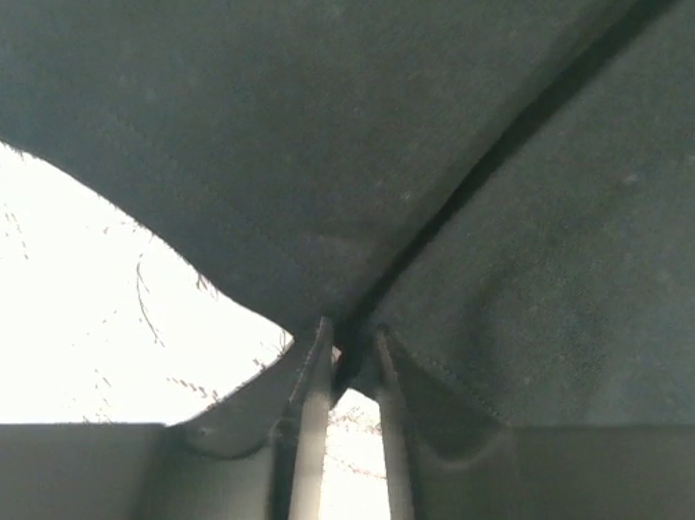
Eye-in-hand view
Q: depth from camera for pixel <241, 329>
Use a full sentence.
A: Pixel <241, 329> lies at roughly 15.7 centimeters from the camera.
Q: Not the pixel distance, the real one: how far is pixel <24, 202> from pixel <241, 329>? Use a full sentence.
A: A straight line from pixel <24, 202> to pixel <241, 329> would be 6.7 centimeters long.
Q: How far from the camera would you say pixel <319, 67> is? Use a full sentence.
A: The z-distance from the camera to pixel <319, 67> is 13.0 centimeters.
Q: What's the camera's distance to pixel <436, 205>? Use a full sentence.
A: From where the picture was taken, pixel <436, 205> is about 14.4 centimeters away.
